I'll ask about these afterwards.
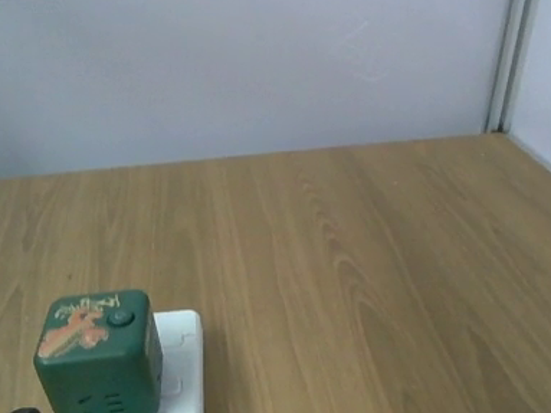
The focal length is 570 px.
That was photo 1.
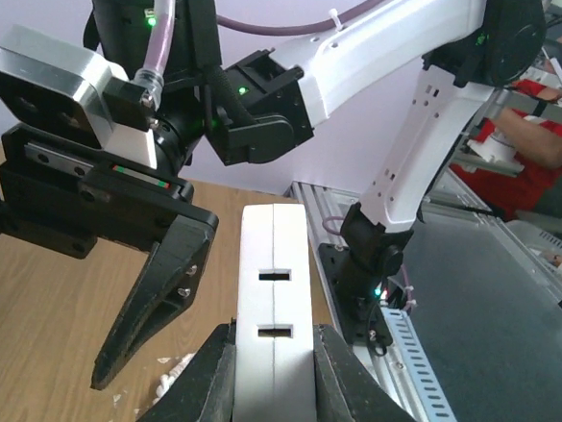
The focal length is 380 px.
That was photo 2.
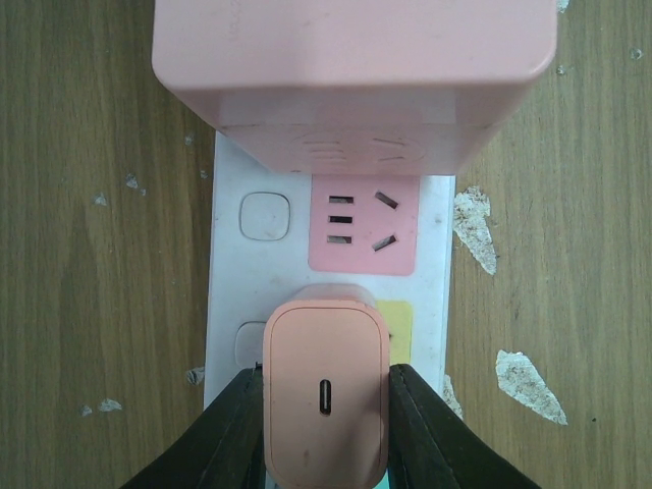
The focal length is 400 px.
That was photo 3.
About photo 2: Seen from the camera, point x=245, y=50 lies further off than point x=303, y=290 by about 56cm.
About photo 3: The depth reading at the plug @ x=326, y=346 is 9cm.
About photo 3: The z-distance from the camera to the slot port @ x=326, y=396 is 9cm.
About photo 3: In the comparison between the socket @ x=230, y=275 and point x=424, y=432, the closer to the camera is point x=424, y=432.
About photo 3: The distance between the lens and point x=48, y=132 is 16cm.
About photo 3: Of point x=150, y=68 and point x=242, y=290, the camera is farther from point x=150, y=68.
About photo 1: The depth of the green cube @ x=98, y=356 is 30cm.
